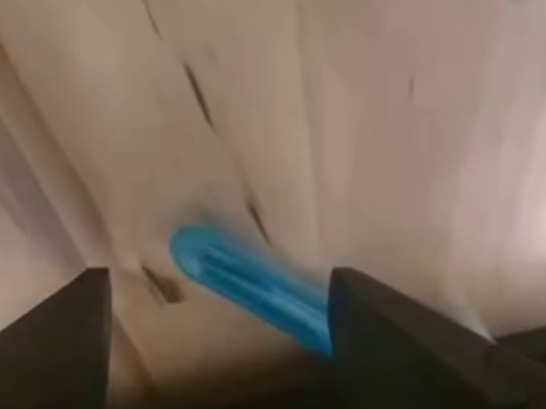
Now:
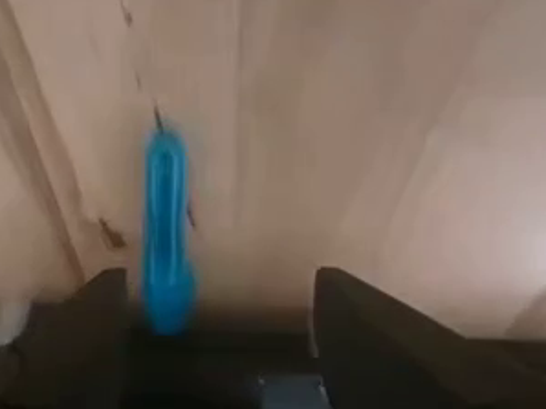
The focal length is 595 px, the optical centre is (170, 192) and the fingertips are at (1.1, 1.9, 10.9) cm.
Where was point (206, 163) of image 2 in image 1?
[272, 145]
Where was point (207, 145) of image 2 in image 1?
[270, 117]
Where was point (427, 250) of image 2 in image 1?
out of view
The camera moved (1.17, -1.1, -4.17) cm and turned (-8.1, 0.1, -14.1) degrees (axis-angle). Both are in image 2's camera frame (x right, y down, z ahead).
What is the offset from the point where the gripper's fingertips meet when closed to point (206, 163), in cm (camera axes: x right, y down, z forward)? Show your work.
In image 1: (272, 145)
Lens distortion: small
Corrected for the turn = (272, 145) rotated by (8.1, -0.1, 14.1) degrees = (292, 87)
Shift in x = 292 - 206 = 86 px
Pixels from centre = 292 - 170 = 122 px
Depth = (focal length * move right - pixels from centre * move ahead) / shift = (595 * 1.17 - 122 * (-4.17)) / 86 = (696.15 - (-508.74)) / 86 = 1204.89 / 86 = 14.0 cm
Right of the camera = (x - centre x) * depth / focal length = (206 - 170) * 14.0 / 595 = 0.8 cm
Down from the camera = (y - centre y) * depth / focal length = (163 - 192) * 14.0 / 595 = -0.7 cm
From the fingertips = (right, down, depth) - fingertips = (0.8, -0.7, 14.0) - (1.1, 1.9, 10.9) = (-0.3, -2.6, 3.1) cm
Between the fingers? no
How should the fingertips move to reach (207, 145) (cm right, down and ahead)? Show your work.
In image 1: (270, 117)
Lens distortion: small
Corrected for the turn = (270, 117) rotated by (8.1, -0.1, 14.1) degrees = (298, 58)
Shift in x = 298 - 207 = 91 px
Pixels from centre = 298 - 170 = 128 px
Depth = (focal length * move right - pixels from centre * move ahead) / shift = (595 * 1.17 - 128 * (-4.17)) / 91 = (696.15 - (-533.76)) / 91 = 1229.91 / 91 = 13.5 cm
Right of the camera = (x - centre x) * depth / focal length = (207 - 170) * 13.5 / 595 = 0.8 cm
Down from the camera = (y - centre y) * depth / focal length = (145 - 192) * 13.5 / 595 = -1.1 cm
From the fingertips = (right, down, depth) - fingertips = (0.8, -1.1, 13.5) - (1.1, 1.9, 10.9) = (-0.3, -3.0, 2.6) cm
Between the fingers? no
